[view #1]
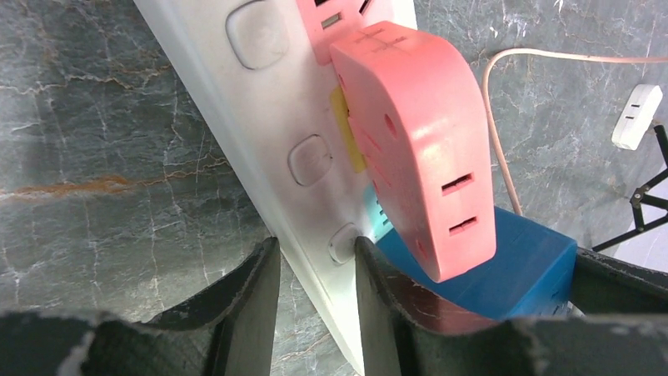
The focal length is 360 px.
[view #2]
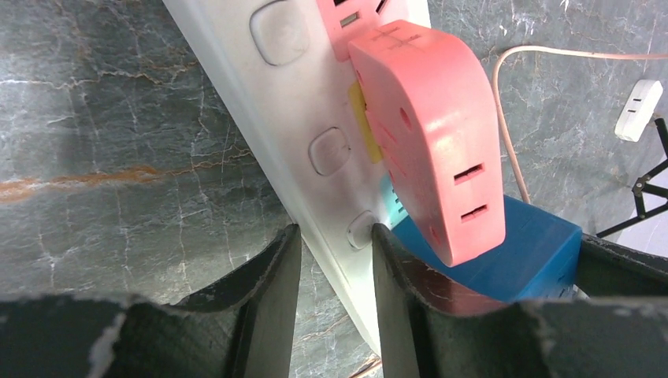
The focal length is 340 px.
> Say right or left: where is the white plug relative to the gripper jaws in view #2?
Right.
